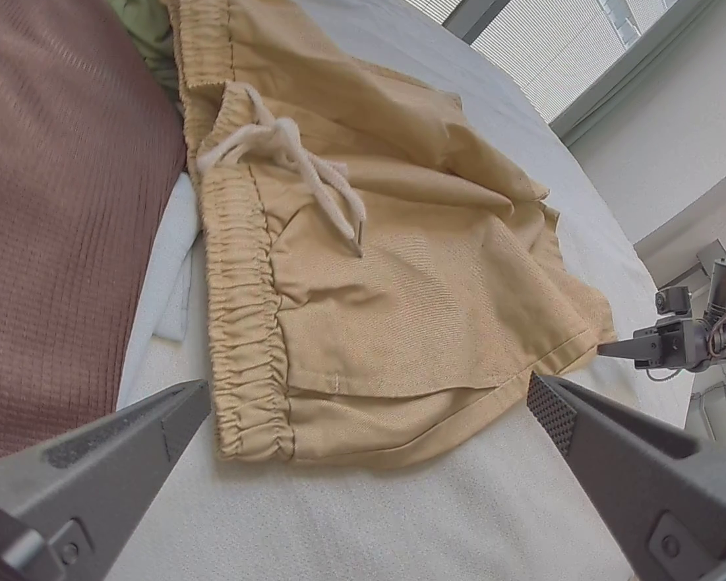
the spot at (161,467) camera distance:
7cm
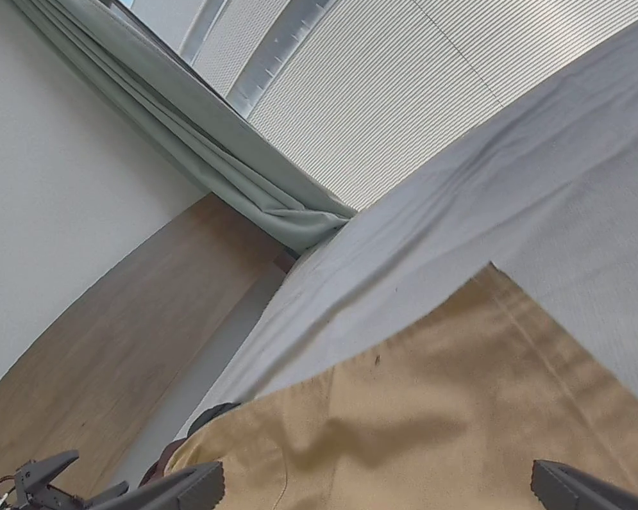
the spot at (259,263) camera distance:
134cm
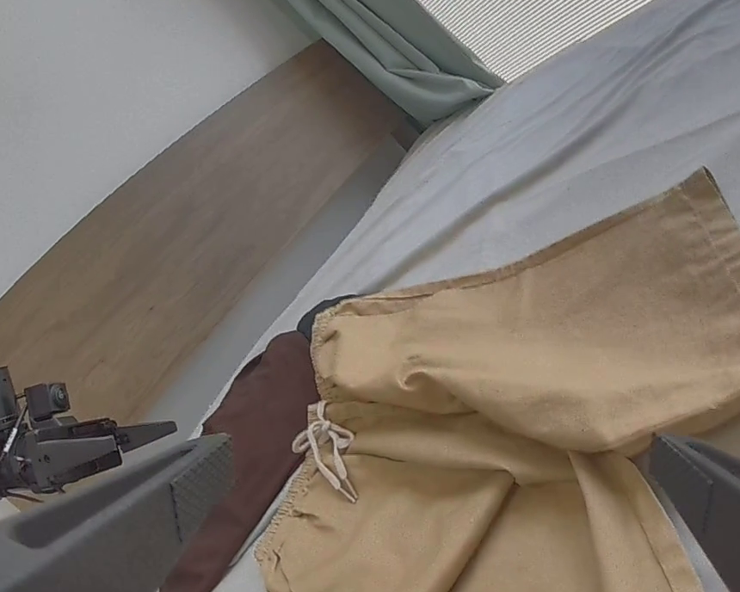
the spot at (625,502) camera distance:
20cm
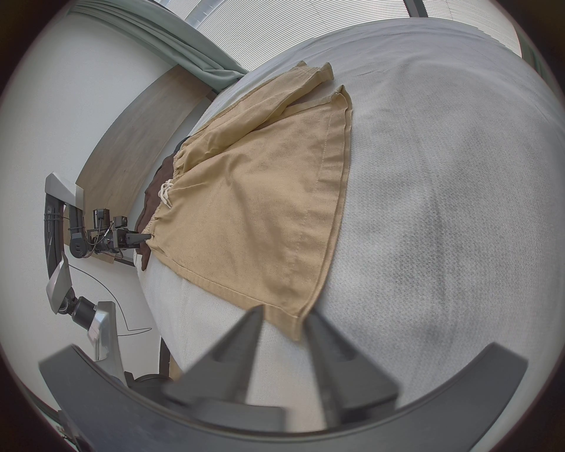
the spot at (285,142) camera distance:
16cm
